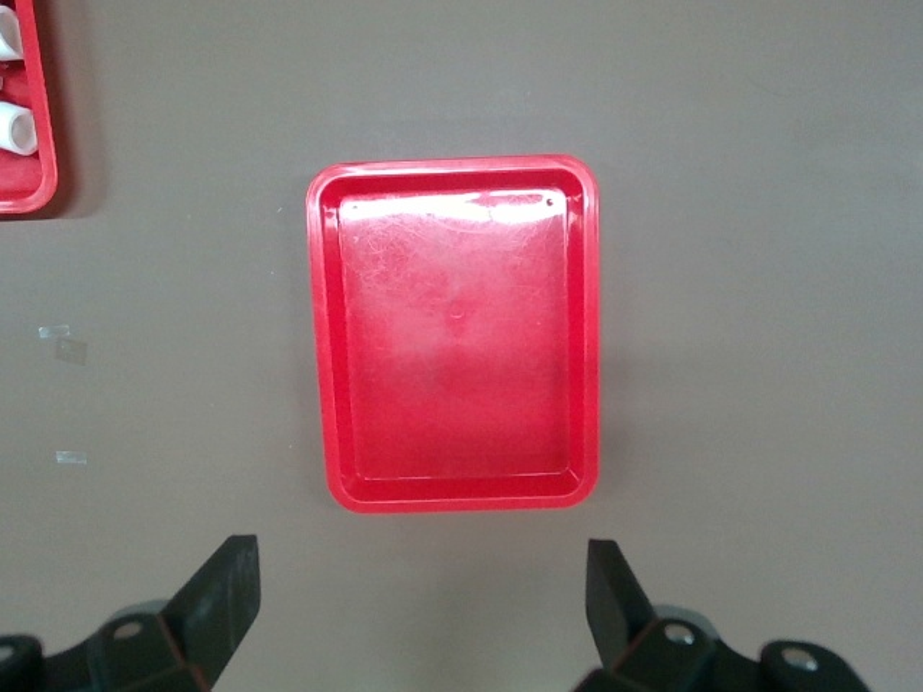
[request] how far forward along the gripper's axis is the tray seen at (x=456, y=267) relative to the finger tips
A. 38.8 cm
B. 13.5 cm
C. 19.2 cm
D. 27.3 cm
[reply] A
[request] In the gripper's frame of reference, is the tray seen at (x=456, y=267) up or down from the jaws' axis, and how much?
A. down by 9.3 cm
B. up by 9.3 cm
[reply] B
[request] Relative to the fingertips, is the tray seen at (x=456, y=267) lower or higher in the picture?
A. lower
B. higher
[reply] B
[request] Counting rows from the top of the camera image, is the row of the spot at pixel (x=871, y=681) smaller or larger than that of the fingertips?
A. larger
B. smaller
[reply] A
